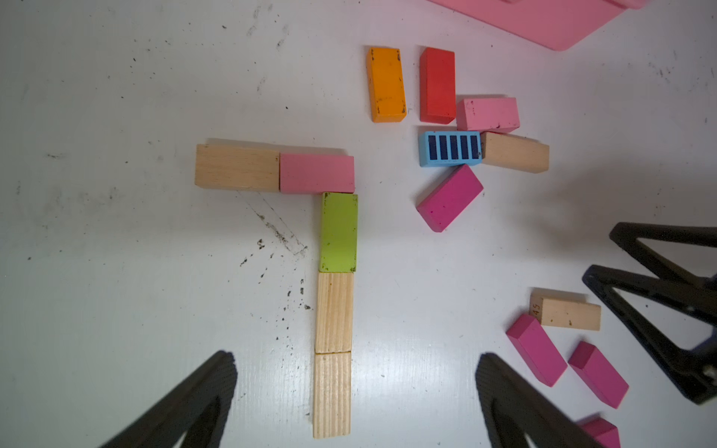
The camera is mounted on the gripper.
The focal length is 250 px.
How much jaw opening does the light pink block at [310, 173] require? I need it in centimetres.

Approx. 2.9 cm

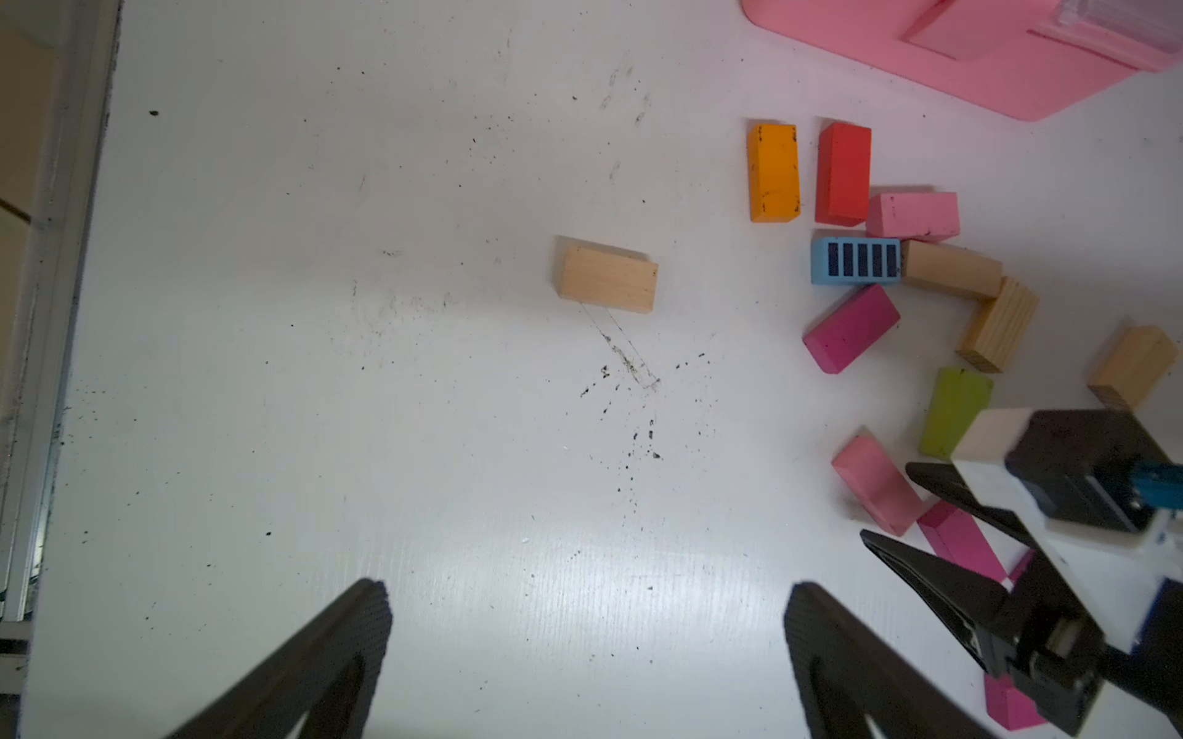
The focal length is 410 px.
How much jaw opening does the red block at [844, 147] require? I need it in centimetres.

Approx. 3.3 cm

